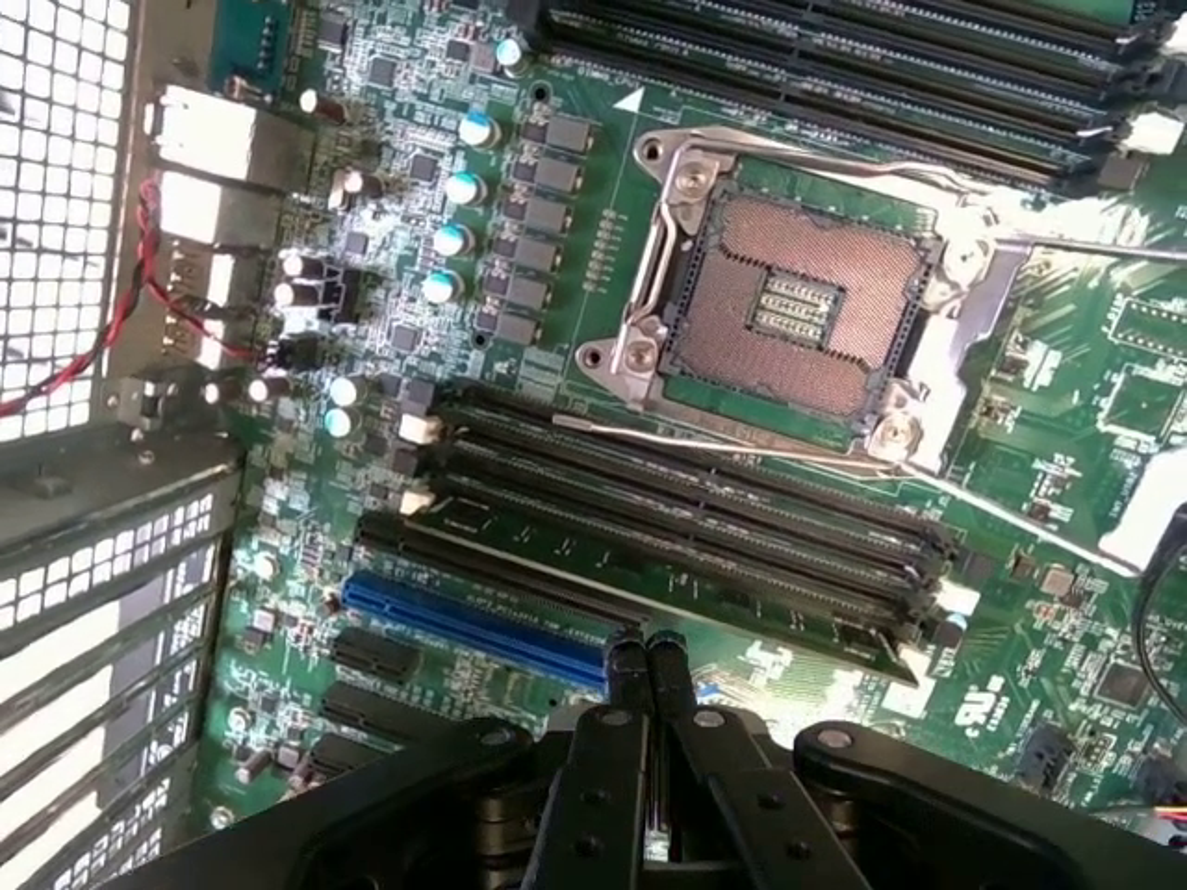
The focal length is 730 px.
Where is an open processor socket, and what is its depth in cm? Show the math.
Location: (787, 308)
Opposite edges: (642, 258), (991, 329)
Apparent size = sqrt((991 - 642)^2 + (329 - 258)^2) = 356 px
True size ≈ 8.6 cm
Depth = focal length * true size / apparent size = 730 * 8.6 / 356 = 17.6 cm
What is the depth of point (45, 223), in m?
0.156
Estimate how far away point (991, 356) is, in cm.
18.6
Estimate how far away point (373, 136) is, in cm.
19.7
